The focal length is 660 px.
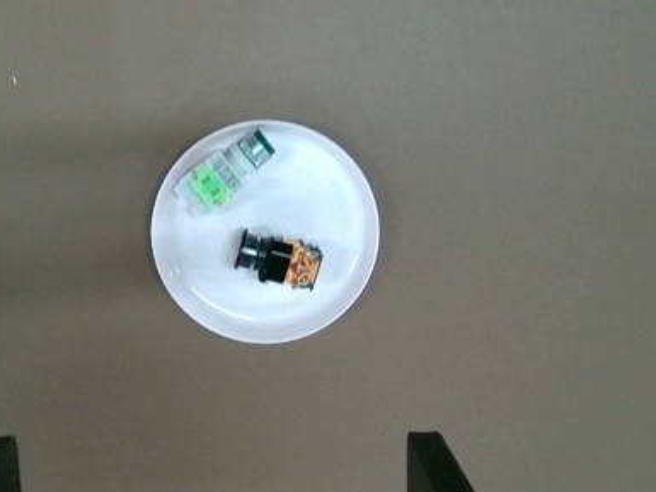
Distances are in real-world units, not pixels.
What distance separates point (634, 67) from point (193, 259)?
0.391 m

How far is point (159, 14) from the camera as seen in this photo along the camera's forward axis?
50.1 centimetres

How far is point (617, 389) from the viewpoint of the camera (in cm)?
61.6

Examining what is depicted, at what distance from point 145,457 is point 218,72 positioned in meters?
0.346

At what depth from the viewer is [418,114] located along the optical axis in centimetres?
54.1

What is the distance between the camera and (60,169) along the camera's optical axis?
52.1 centimetres

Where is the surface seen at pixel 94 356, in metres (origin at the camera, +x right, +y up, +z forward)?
(-0.204, -0.097, 0.563)

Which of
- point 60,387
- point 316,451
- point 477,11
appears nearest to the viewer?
point 477,11

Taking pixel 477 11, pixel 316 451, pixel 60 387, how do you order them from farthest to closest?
pixel 316 451 → pixel 60 387 → pixel 477 11

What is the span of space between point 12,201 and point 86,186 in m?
0.064

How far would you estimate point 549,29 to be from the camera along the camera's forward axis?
1.755 feet

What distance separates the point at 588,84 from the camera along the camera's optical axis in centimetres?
54.9

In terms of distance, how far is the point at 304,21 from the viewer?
1.686 ft

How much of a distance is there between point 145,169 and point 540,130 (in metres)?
0.325

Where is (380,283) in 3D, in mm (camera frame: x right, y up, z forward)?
(43, -31, 573)

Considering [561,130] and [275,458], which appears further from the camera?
[275,458]

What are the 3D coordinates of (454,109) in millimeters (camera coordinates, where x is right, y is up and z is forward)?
(101, 111, 543)

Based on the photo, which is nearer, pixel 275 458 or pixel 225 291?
pixel 225 291

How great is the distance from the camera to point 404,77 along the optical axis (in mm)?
533

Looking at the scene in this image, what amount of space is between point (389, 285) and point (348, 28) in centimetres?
21.6

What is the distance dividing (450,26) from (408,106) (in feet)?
0.231

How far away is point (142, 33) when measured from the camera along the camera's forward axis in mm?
503
